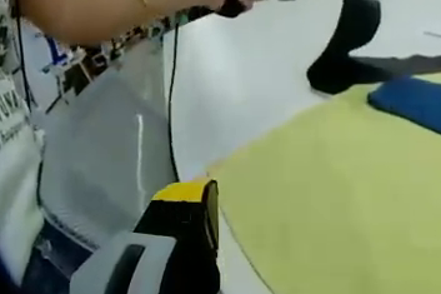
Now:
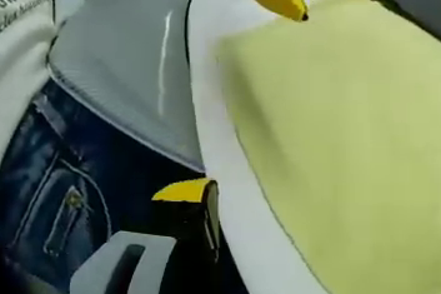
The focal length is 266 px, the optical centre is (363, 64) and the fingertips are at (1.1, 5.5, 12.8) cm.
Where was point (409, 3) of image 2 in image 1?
[394, 100]
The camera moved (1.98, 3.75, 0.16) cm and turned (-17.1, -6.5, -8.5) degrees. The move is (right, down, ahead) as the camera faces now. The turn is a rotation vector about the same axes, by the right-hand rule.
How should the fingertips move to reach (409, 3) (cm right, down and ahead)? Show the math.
Same point in image 1: (394, 100)
Lens distortion: too large to triangulate
Estimated depth ≈ 34.9 cm
Right of the camera ≈ 6.1 cm
Down from the camera ≈ -8.3 cm
Offset = (right, down, depth) - fingertips = (6.1, -8.3, 34.9) - (1.1, 5.5, 12.8) = (5.0, -13.8, 22.1) cm
Would the fingertips close on that exact spot? no
